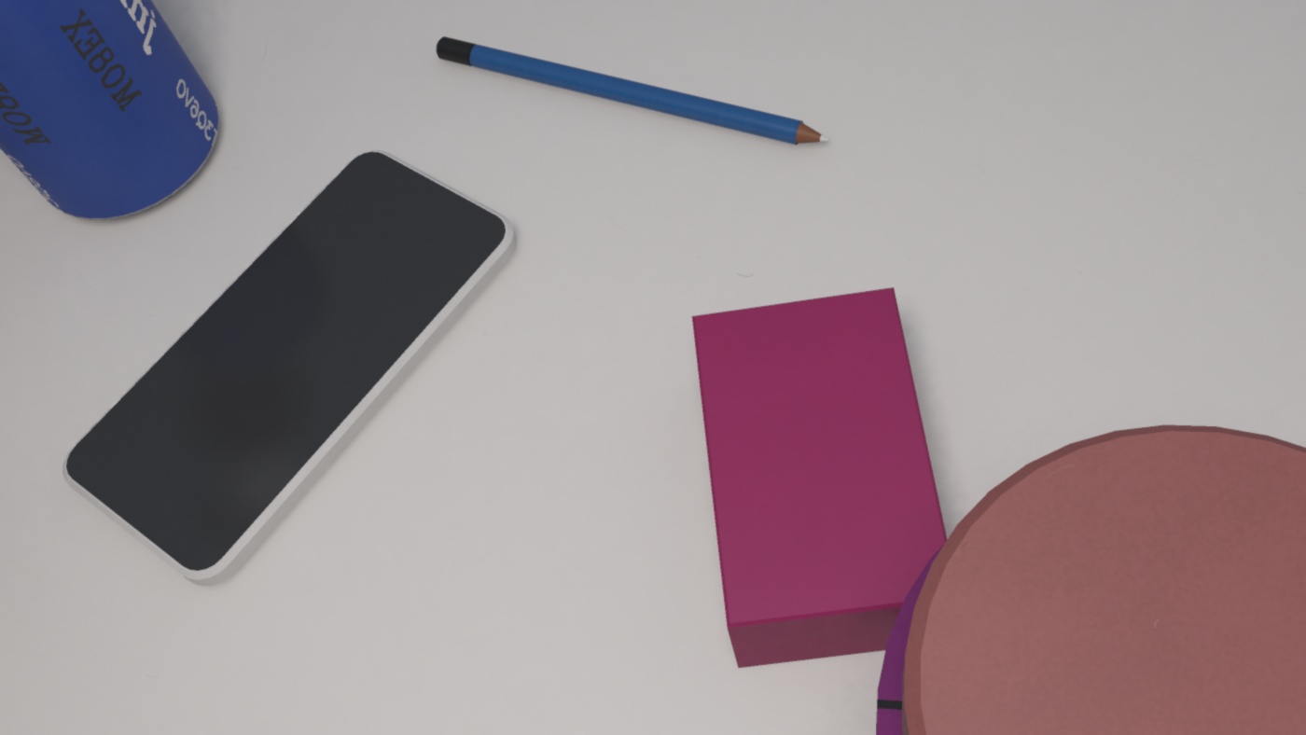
the phone at (288,365) camera distance: 383 millimeters
distance from camera to the point at (1055,571): 170 millimeters
the point at (784,654) to the box at (815,474) dist: 46 millimeters
point-to-point distance the pen at (629,91)–the point at (1055,571): 282 millimeters
